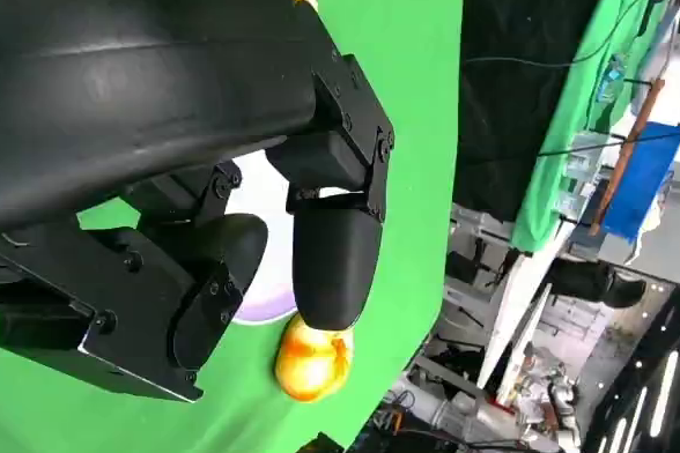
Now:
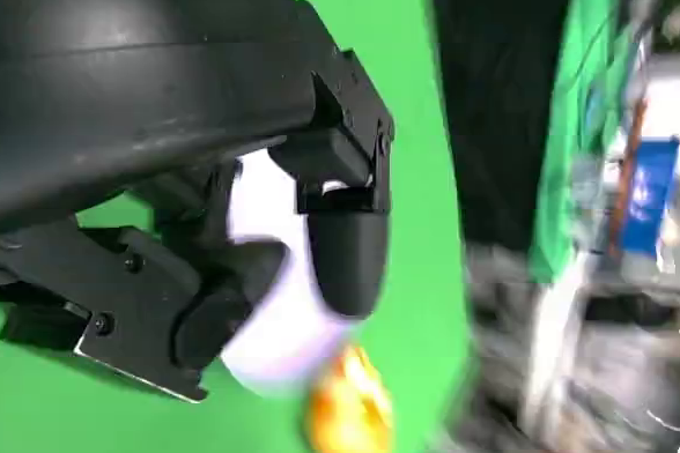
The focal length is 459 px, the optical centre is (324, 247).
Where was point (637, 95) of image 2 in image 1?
[658, 70]
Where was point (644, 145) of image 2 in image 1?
[649, 128]
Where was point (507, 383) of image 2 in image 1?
[469, 334]
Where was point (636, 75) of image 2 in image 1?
[662, 48]
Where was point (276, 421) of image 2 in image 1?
[249, 353]
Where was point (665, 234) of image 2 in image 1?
[649, 222]
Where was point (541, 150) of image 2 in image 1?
[549, 117]
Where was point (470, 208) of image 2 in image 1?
[466, 165]
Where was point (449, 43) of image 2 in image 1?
out of view
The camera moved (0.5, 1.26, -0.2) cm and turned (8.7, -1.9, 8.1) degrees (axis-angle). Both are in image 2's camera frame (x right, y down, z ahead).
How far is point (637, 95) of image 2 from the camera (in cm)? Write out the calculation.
Same point in image 1: (658, 70)
Lens distortion: small
With the camera's turn undone = (658, 70) rotated by (-8.7, 1.9, -8.1) degrees = (640, 99)
Parallax in y = 99 − 95 = 4 px, too small to triangulate
Estimated depth ≈ 140.8 cm
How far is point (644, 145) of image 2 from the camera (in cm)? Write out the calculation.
Same point in image 1: (649, 128)
Lens distortion: small
With the camera's turn undone = (649, 128) rotated by (-8.7, 1.9, -8.1) degrees = (645, 153)
Parallax in y = 153 − 145 = 8 px, too small to triangulate
Estimated depth ≈ 90.9 cm
